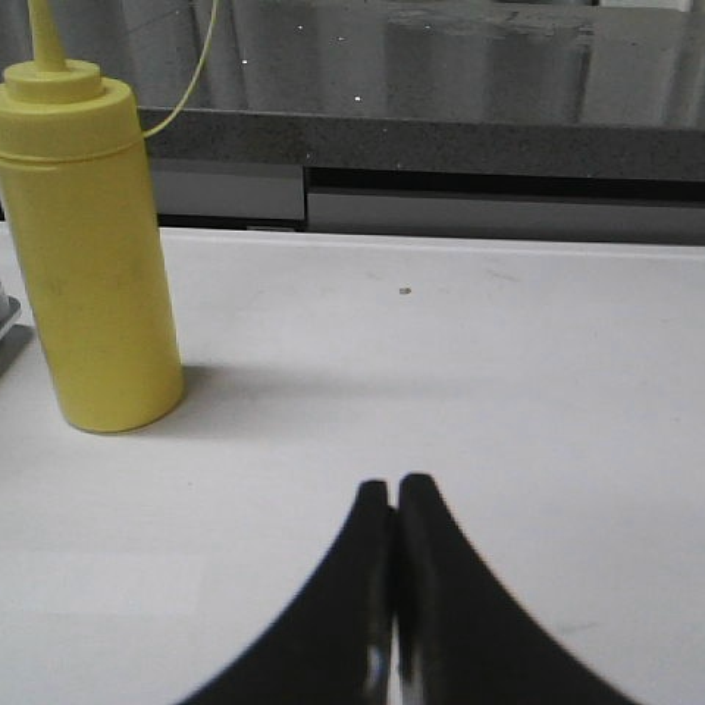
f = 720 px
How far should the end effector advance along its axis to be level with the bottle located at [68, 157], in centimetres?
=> about 19.7 centimetres
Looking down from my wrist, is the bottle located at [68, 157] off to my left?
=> yes
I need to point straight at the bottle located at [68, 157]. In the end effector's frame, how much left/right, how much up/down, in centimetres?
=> 13.4 centimetres left, then 3.5 centimetres up
